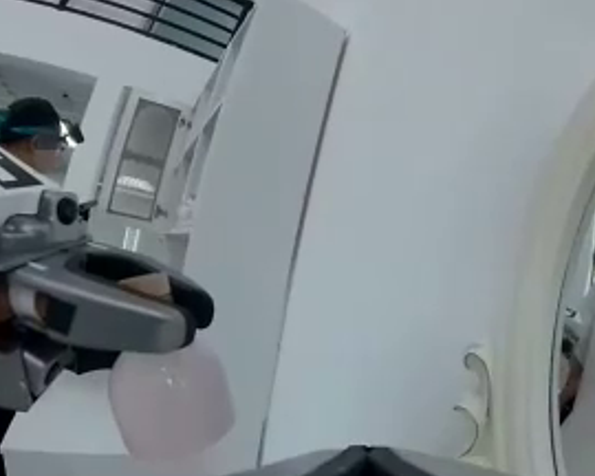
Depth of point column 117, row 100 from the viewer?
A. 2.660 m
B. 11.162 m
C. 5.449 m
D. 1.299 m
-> A.
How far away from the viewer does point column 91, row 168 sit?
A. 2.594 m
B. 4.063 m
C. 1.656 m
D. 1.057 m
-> A.
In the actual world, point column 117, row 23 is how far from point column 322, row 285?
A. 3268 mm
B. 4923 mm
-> A.
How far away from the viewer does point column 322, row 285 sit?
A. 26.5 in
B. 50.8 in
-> A.
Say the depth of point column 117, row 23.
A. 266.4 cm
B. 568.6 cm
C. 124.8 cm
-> A.
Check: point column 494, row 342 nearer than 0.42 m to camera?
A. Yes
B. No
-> A.
